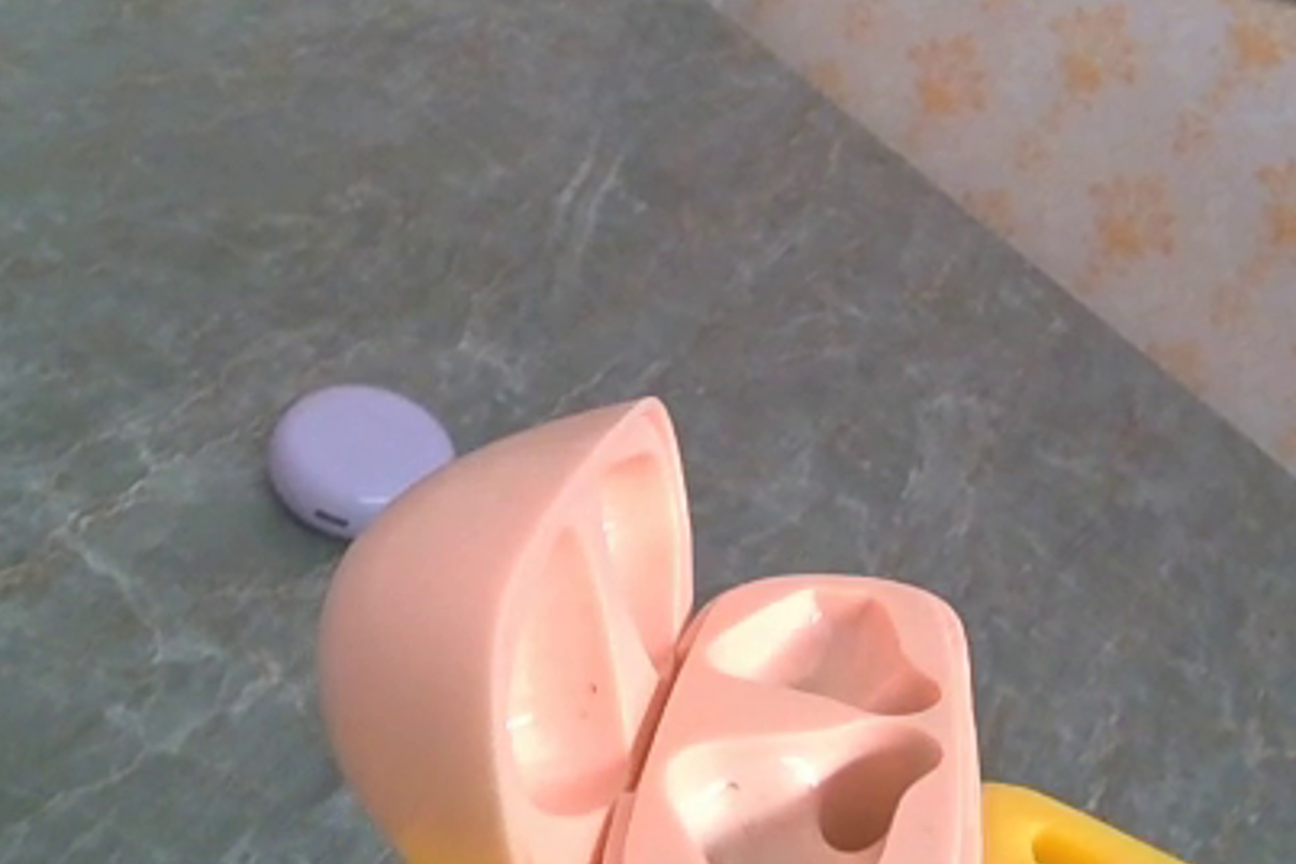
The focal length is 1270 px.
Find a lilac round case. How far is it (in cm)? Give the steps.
Position in the image: (349, 446)
Endpoints: (283, 503), (411, 400)
Size in pixels = √((411 - 283)² + (503 - 400)²) = 164 px
Physical size ≈ 4.6 cm
Distance from the camera = focal length × physical size / size in pixels = 1270 × 4.6 / 164 = 35.6 cm
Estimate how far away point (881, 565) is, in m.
0.432
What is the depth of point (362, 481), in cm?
33.3
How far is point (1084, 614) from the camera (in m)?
0.462
